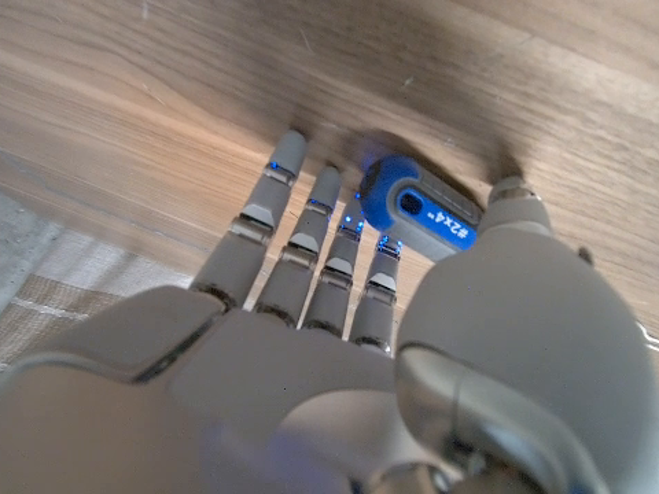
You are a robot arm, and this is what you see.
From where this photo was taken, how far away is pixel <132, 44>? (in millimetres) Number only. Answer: 139
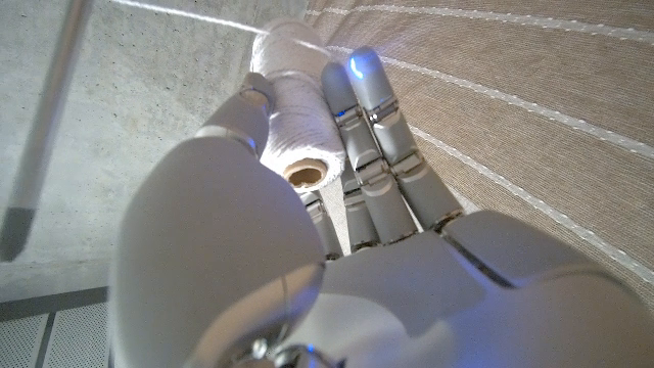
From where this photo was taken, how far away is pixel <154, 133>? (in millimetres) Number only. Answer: 872
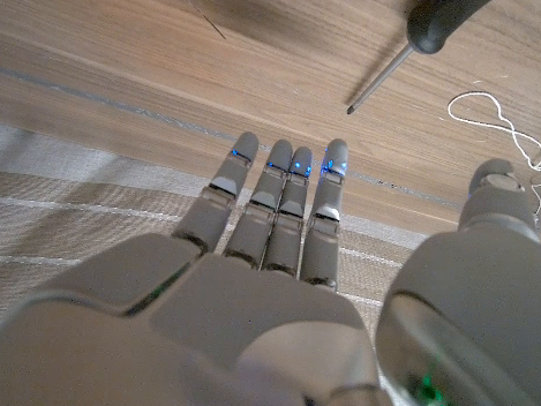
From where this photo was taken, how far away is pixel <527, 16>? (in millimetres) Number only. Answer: 138
